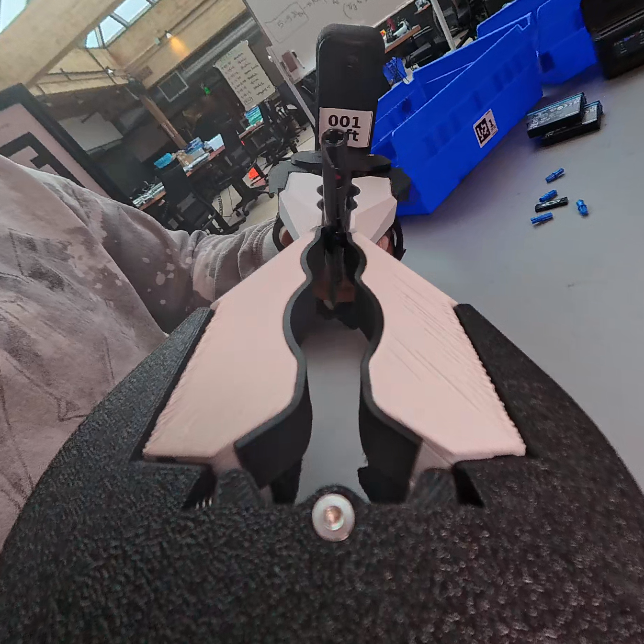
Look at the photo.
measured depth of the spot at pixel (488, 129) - 428 mm
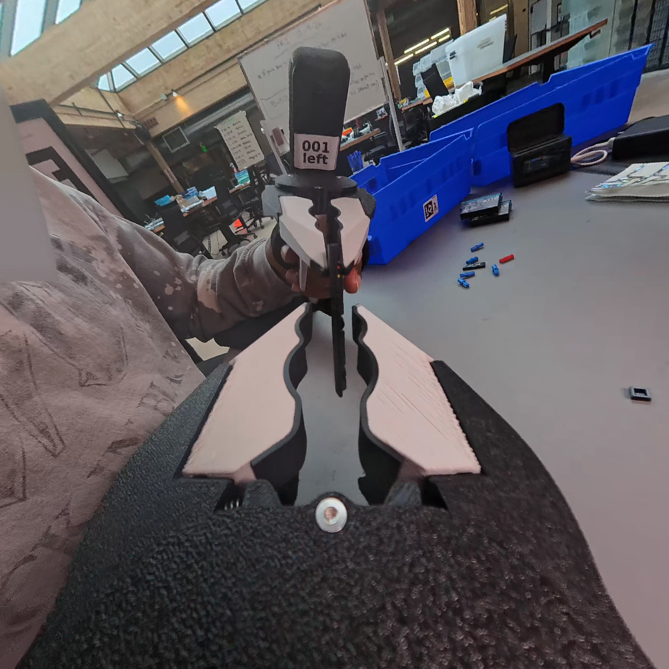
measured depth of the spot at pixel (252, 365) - 94 mm
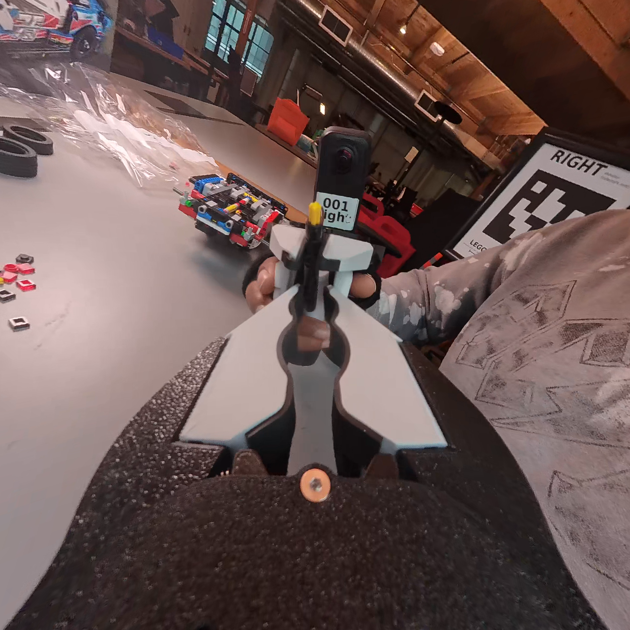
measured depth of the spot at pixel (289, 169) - 1087 mm
